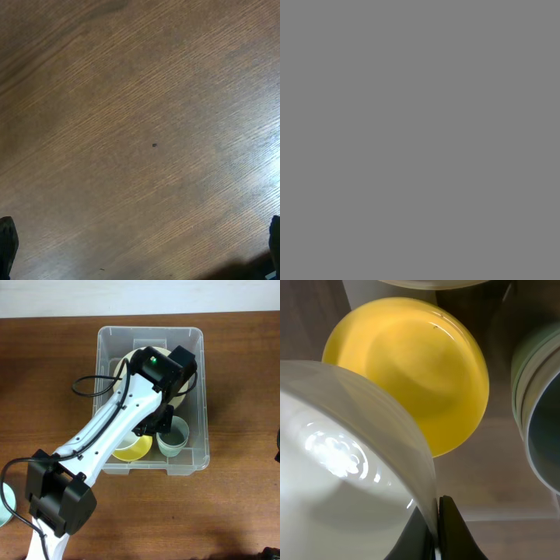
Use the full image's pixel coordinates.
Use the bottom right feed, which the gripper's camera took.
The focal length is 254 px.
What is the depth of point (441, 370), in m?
0.218
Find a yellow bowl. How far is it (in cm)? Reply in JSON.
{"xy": [415, 366], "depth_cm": 21.9}
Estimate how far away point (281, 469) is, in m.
0.131
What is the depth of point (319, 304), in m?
0.215
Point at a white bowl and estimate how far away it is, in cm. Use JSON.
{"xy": [291, 459], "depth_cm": 13.1}
